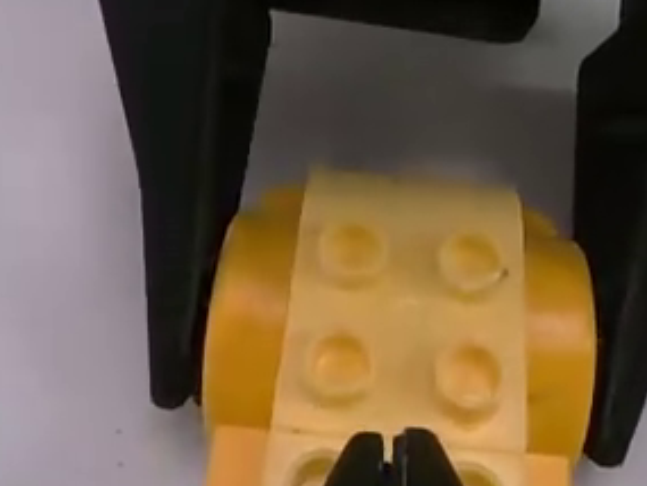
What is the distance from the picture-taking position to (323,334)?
11.6cm

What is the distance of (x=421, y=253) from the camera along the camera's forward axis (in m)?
0.122

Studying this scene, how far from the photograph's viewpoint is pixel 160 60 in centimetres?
11.6

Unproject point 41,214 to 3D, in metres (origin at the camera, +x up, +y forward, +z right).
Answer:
(0.006, 0.167, -0.052)

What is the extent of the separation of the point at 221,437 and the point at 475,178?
0.254 ft

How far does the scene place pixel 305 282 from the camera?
11.9cm

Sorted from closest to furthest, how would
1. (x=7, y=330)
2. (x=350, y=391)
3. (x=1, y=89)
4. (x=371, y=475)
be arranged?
(x=371, y=475), (x=350, y=391), (x=7, y=330), (x=1, y=89)

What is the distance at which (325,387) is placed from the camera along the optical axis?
111 mm

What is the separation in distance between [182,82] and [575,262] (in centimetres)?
6.1

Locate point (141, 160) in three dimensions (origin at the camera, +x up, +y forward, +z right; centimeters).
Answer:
(1.1, 12.2, -2.4)

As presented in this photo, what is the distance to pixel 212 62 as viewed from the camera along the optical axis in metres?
0.116

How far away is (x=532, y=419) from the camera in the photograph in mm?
120

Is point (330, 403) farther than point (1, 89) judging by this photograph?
No

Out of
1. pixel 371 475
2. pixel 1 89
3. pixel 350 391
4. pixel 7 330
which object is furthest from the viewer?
pixel 1 89

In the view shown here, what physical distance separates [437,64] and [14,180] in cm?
8.8

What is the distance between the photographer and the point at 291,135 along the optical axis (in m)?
0.177

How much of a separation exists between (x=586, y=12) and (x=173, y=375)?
12.6 cm

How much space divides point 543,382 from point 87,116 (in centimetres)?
10.6

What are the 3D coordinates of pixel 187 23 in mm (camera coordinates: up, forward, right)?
(28, 114, -17)

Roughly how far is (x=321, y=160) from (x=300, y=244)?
0.180 feet

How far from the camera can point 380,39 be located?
19.0cm

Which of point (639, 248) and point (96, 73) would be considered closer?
point (639, 248)

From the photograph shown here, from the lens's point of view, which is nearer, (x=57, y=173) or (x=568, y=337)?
(x=568, y=337)
